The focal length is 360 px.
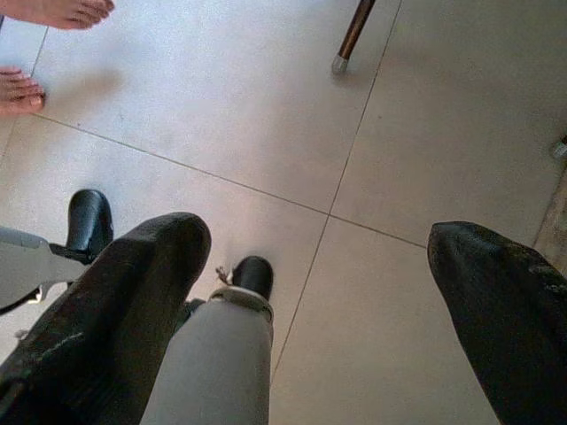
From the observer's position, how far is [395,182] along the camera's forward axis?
62.9 cm

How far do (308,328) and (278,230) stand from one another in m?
0.180

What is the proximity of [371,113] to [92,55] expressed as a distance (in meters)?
0.513

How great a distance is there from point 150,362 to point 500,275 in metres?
0.072

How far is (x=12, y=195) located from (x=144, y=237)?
72.7cm

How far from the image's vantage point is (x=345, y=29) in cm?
62.7

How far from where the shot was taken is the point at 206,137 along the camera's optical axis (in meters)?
0.635

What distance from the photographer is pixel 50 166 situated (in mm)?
638

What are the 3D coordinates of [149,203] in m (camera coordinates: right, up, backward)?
(-0.241, 0.007, -0.635)

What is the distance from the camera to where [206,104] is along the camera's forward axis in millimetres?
636

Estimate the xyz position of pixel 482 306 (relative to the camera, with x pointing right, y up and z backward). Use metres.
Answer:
(0.043, -0.022, -0.076)

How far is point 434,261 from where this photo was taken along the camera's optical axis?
10.0 centimetres

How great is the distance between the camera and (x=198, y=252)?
9.9 centimetres

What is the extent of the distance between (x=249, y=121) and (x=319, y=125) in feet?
0.410

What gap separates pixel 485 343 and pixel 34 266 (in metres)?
0.481

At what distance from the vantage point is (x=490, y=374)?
0.075 meters

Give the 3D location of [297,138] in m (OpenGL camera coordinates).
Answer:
(0.024, 0.122, -0.633)

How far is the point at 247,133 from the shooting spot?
24.97 inches
